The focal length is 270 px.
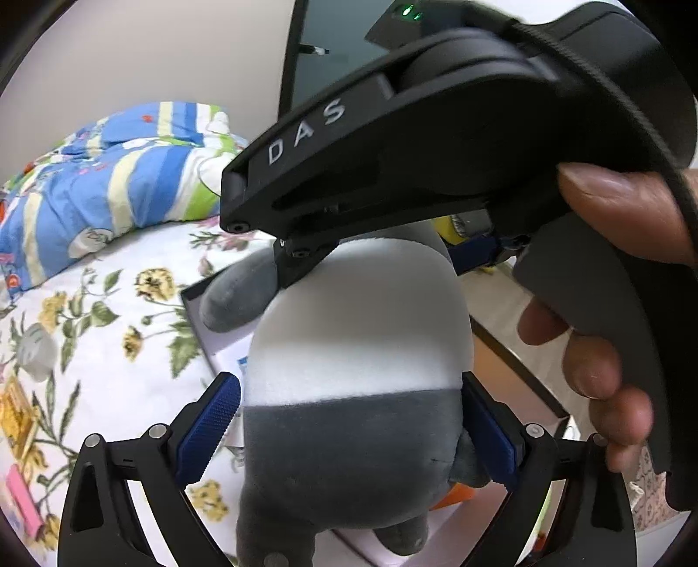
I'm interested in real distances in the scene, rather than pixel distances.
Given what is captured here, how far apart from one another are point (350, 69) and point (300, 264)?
1519 mm

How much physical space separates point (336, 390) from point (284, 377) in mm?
19

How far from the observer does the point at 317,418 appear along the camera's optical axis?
0.271 feet

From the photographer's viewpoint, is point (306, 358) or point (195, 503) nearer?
point (306, 358)

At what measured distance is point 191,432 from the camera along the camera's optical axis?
2.65 inches

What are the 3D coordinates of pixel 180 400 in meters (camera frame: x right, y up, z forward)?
(-0.185, -0.114, 0.242)

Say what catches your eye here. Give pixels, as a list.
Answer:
- open box (204, 322)
- flowered bed (109, 349)

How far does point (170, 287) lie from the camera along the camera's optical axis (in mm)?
342

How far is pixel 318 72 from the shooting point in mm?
965

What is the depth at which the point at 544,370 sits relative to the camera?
1.031 m

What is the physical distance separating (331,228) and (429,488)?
0.313 ft

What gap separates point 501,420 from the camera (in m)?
0.072

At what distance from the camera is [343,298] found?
0.096 metres

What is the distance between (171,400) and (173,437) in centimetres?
23.6

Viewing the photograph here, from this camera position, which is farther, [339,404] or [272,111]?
[272,111]

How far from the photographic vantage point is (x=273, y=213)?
0.219ft

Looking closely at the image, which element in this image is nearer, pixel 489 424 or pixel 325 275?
pixel 489 424

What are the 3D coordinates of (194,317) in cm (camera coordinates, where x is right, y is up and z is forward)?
(-14.4, -1.8, 22.4)
